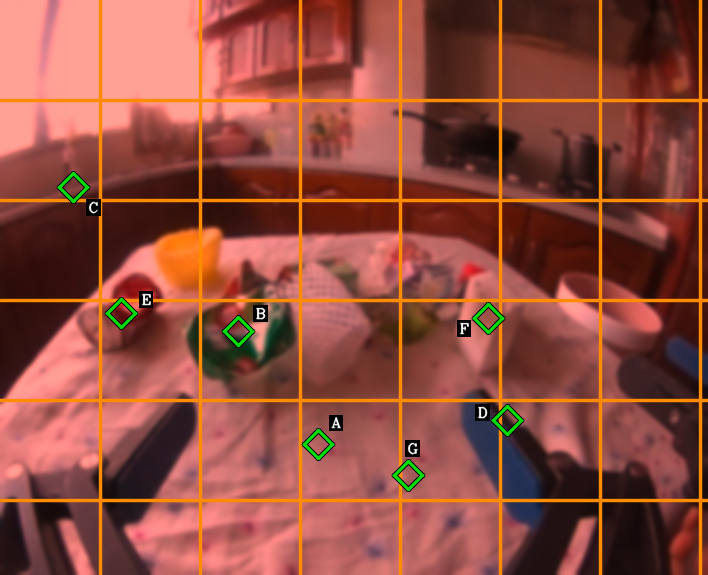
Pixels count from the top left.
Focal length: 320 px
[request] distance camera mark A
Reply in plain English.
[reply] It's 0.194 metres away.
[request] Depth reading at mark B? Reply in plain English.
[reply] It's roughly 0.241 metres from the lens.
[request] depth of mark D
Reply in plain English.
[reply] That's 0.087 metres.
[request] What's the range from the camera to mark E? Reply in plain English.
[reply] It's roughly 0.246 metres from the lens.
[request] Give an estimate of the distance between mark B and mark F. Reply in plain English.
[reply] About 0.198 metres.
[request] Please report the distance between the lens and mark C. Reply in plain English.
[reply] It's about 1.042 metres away.
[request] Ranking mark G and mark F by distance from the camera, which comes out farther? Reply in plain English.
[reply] I'd go with mark F.
